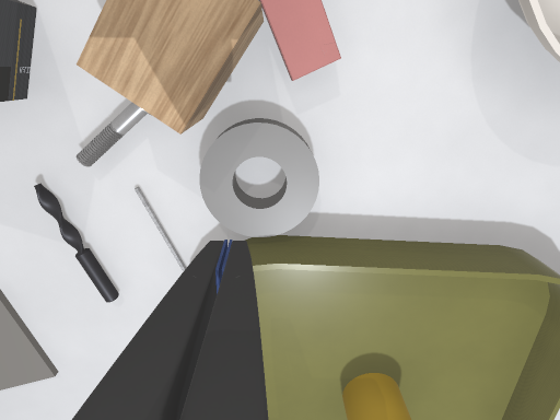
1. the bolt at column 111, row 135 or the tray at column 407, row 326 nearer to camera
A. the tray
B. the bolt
B.
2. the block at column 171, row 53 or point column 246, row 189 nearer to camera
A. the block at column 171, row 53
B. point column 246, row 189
A.
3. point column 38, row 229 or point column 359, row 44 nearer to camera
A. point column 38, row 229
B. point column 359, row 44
B.
